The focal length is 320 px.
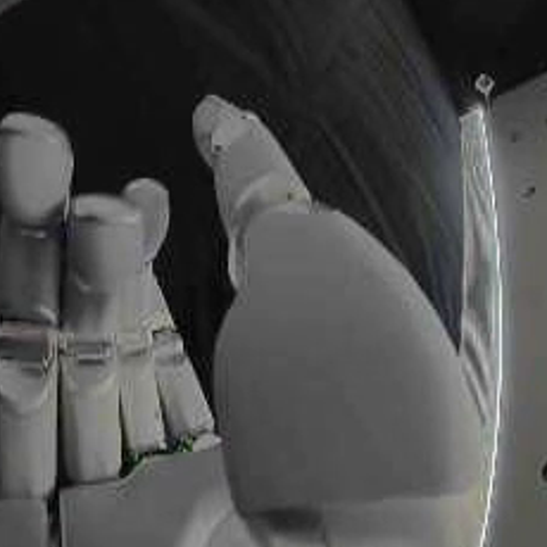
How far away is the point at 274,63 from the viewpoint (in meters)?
0.992

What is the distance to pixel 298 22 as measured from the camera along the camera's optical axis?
1.141 meters

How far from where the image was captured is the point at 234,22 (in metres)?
0.894

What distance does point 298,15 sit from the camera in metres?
1.154

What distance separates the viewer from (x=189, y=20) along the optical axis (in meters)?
0.765

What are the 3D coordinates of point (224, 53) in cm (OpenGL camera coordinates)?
(-12.8, 51.2, -84.3)

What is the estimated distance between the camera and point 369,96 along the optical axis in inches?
56.78

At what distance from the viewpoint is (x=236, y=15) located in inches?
35.70

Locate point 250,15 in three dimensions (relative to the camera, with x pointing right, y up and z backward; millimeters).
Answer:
(-55, 698, -955)

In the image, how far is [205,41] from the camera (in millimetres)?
799

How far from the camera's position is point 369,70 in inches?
59.51
